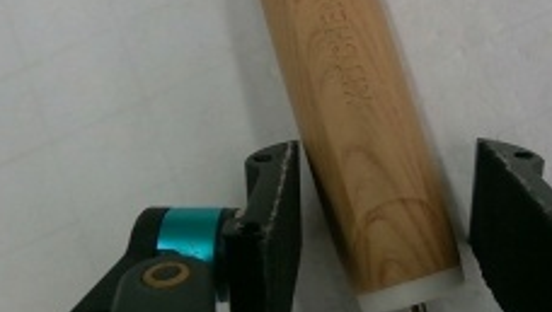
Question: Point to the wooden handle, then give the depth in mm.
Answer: (361,66), 93 mm

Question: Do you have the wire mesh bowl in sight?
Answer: no

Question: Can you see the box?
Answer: no

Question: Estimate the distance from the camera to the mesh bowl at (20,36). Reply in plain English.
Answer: I can't spot any mesh bowl.

